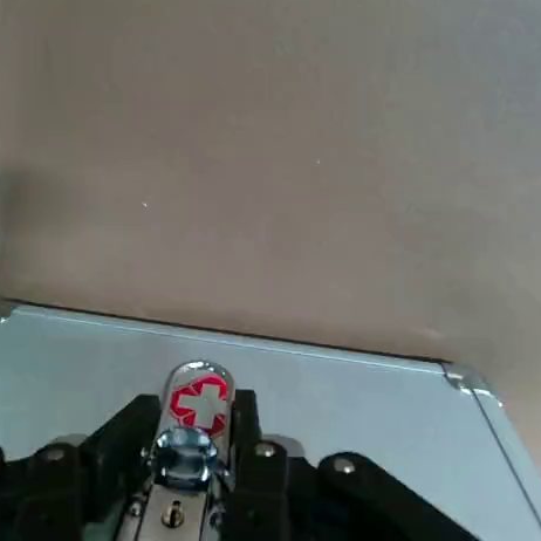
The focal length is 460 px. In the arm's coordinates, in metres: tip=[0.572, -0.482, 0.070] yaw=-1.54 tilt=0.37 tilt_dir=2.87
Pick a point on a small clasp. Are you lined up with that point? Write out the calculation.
Small clasp: at (197, 406)
Spot straight below the gripper: (196, 407)
Offset right in the picture ~ 0.000 m
Offset up in the picture ~ -0.005 m
Picture right, in the arm's axes = (cos(yaw), sin(yaw)) = (cos(-1.54), sin(-1.54)) = (0.031, -1.000)
Picture up, in the arm's axes = (-sin(yaw), cos(yaw)) = (1.000, 0.031)
Move = offset right * picture right + offset up * picture up = 0.000 * (0.031, -1.000) + (-0.005) * (1.000, 0.031) = (-0.005, 0.000) m
Target = tip + move = (0.572, -0.482) + (-0.005, 0.000) = (0.567, -0.482) m
Length of the move = sqrt((-0.005)**2 + 0.000**2) = 0.005 m
Lined up (within 0.02 m)? 0.005 < 0.02, so yes
